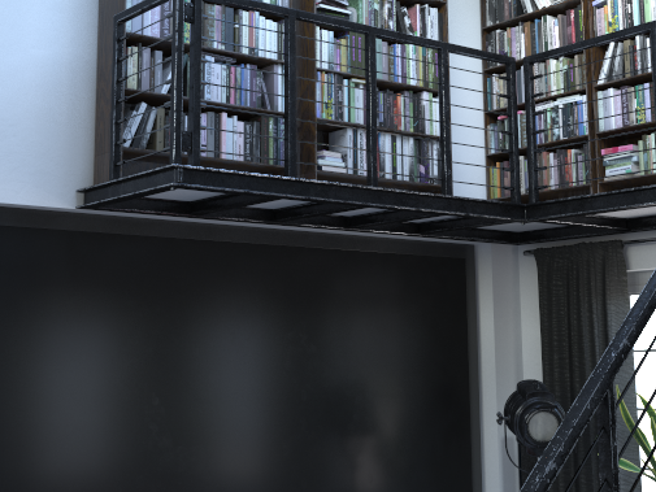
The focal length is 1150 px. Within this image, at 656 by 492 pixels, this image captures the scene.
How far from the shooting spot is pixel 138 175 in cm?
522

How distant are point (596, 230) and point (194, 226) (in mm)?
2503

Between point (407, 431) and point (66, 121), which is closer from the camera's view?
point (66, 121)

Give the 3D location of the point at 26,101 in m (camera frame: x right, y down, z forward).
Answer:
(-1.48, -0.71, 5.58)

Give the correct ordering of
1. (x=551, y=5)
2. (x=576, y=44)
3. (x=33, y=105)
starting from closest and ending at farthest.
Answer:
(x=33, y=105) < (x=576, y=44) < (x=551, y=5)

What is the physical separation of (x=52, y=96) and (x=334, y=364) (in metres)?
2.29

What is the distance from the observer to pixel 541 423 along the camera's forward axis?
21.2 ft

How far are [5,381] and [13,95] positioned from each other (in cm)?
138

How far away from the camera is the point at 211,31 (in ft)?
19.6

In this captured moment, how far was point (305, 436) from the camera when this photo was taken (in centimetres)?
661

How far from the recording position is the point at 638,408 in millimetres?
7004

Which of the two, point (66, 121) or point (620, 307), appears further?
point (620, 307)

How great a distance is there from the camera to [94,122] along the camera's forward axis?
5.80m

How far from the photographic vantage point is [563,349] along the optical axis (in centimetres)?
720

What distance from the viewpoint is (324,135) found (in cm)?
670

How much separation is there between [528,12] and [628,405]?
8.22 feet

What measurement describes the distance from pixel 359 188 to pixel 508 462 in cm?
260

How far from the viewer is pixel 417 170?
22.3 feet

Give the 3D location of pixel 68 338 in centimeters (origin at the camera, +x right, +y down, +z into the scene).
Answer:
(-129, 46, 576)

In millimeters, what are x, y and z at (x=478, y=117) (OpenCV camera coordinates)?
(989, -844, 7530)

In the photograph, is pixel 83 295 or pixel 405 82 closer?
pixel 83 295

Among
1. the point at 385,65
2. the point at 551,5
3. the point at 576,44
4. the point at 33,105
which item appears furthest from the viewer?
the point at 551,5

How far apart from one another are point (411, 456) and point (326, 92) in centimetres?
227
